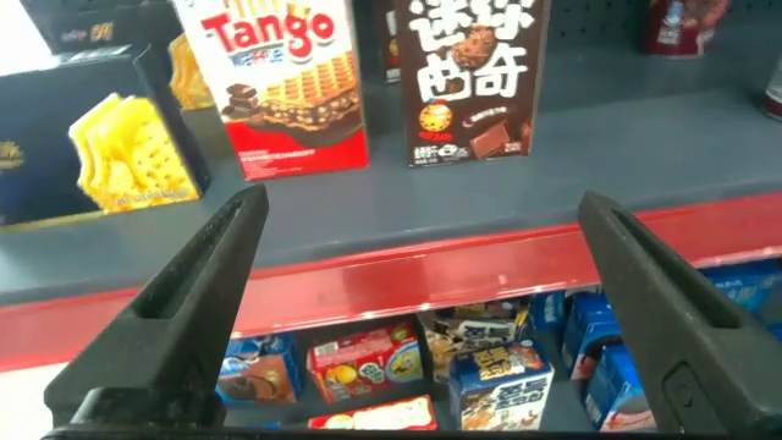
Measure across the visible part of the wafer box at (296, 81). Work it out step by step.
True span ≈ 9.8 cm
Edges: (211, 90), (359, 75)
Apparent span = √((359 − 211)² + (90 − 75)²) = 149 px
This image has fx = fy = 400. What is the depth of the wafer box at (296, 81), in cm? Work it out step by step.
Distance from the camera = focal length × true span / apparent span = 400 × 9.8 / 149 = 26.3 cm
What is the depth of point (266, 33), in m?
0.24
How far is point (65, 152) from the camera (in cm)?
26.6
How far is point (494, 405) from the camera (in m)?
0.47
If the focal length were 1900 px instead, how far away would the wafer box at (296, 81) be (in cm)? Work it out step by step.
Distance from the camera = focal length × true span / apparent span = 1900 × 9.8 / 149 = 125.0 cm
